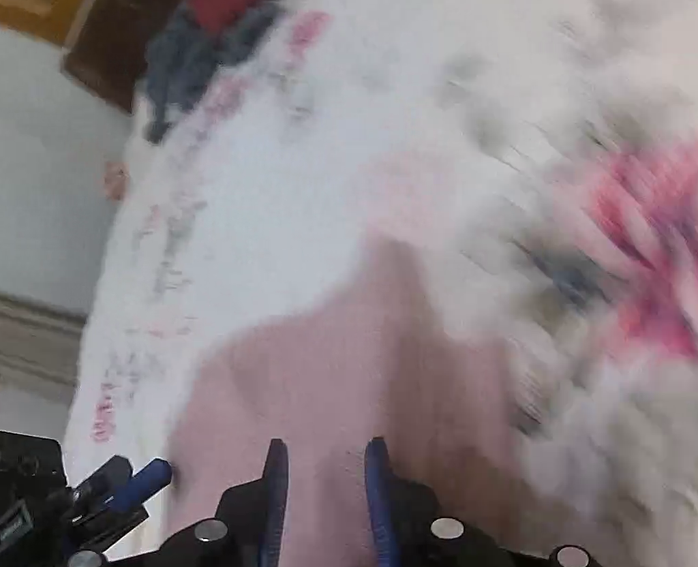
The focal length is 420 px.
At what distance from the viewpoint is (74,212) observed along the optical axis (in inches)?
64.12

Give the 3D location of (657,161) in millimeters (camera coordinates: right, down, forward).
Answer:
(114, -50, 119)

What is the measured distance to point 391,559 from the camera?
69 mm

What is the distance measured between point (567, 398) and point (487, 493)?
0.045m

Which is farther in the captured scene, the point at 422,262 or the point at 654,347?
the point at 422,262

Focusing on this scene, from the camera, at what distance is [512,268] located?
0.546ft

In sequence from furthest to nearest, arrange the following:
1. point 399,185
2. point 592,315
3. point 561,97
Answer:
1. point 399,185
2. point 561,97
3. point 592,315

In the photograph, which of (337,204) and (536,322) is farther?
(337,204)

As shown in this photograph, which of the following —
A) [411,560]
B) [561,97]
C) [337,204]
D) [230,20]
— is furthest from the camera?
[230,20]

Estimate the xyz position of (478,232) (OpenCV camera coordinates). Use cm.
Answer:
(6.0, -2.5, 18.9)

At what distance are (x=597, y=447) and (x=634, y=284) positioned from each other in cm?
5.7

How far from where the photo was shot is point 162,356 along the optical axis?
506 mm

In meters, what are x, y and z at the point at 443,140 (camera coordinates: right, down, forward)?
(0.055, -0.084, 0.229)

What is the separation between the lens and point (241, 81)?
0.673 metres

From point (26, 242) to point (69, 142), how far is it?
23.62 inches

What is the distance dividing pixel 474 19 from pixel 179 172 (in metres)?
0.685

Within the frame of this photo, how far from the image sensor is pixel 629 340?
0.116 meters

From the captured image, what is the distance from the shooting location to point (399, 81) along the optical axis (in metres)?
0.288

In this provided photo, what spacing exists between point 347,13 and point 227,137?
28.2 cm

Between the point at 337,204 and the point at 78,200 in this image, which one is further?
the point at 78,200

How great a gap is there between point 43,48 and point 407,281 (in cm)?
204.5

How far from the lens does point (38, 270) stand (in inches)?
55.13

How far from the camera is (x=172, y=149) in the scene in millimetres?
899
